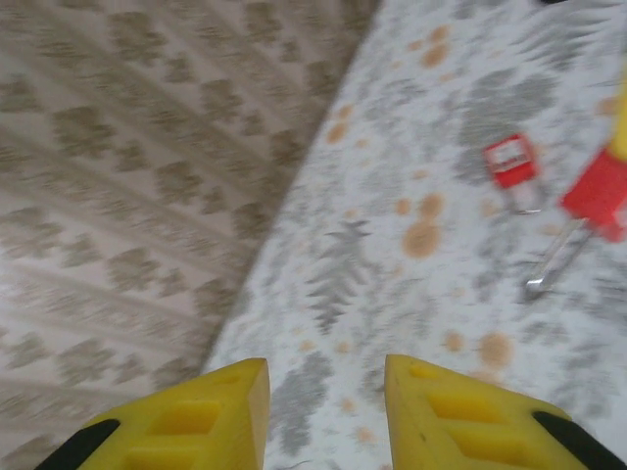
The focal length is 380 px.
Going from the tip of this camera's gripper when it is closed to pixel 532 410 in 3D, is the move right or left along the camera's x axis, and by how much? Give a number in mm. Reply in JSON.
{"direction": "right", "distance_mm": 35}

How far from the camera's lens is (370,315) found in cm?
43.5

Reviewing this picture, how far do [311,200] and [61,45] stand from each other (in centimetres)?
36.9

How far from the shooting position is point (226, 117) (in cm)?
58.9

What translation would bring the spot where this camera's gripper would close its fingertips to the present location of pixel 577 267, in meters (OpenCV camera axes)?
(0.216, -0.007, 0.223)

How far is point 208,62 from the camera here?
55.4cm

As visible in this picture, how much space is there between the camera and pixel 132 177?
521mm

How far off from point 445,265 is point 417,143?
17.8cm

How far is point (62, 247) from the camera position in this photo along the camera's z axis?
1.592 feet

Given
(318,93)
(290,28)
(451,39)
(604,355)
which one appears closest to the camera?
(604,355)

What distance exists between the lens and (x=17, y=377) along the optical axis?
0.484 m

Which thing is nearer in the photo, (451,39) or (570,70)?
(570,70)

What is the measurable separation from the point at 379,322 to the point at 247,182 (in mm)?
334

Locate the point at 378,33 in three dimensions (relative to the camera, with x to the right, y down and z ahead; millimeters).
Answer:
(106, -348, 653)

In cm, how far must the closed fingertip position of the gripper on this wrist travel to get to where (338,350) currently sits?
36.8

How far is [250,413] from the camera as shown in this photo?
0.075 meters

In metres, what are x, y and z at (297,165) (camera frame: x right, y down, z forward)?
(-0.035, -0.125, 0.686)

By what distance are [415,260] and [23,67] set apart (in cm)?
49.3

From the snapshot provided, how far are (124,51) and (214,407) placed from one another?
544 millimetres

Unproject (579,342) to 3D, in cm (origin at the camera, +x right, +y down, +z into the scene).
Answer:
(20.5, 8.3, 29.5)

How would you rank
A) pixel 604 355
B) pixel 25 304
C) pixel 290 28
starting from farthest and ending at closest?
pixel 290 28, pixel 25 304, pixel 604 355

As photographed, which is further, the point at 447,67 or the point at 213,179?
the point at 213,179

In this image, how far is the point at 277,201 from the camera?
26.57 inches

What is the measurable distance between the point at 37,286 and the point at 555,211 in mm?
593

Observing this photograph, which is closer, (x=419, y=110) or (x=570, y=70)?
(x=570, y=70)

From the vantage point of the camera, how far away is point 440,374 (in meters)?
0.079

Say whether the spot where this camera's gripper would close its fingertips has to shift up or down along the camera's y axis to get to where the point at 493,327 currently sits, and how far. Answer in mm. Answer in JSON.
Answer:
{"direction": "down", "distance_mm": 49}
